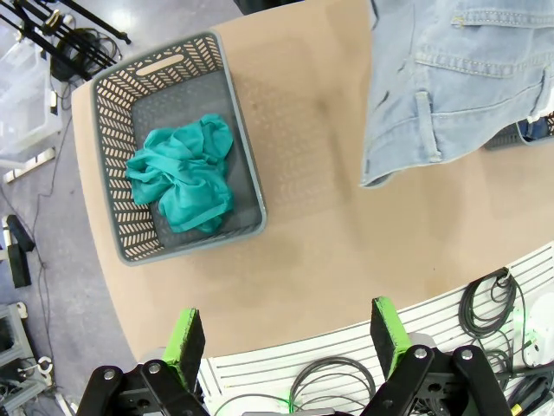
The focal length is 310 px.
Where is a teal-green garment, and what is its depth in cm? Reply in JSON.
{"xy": [179, 168], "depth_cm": 40.0}
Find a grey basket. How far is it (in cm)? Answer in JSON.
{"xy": [179, 82], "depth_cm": 52.1}
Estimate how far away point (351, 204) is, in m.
0.508
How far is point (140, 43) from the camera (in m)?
1.432
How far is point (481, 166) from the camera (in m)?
0.488
